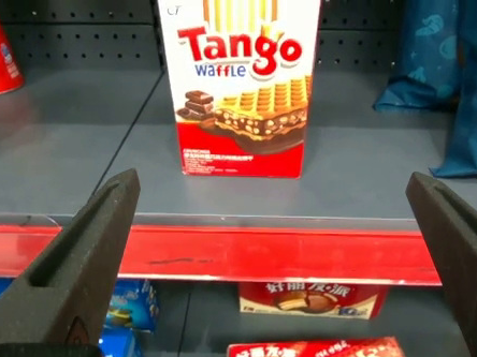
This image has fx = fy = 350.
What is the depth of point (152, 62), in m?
0.486
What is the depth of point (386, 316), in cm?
65.3
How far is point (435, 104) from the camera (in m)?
0.391
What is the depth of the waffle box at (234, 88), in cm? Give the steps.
Actual size ~ 10.6 cm
Opposite edges: (171, 88), (311, 88)
Size in pixels = 311 - 171 = 140 px
Depth = focal length * actual size / size in pixels = 350 * 10.6 / 140 = 26.5 cm
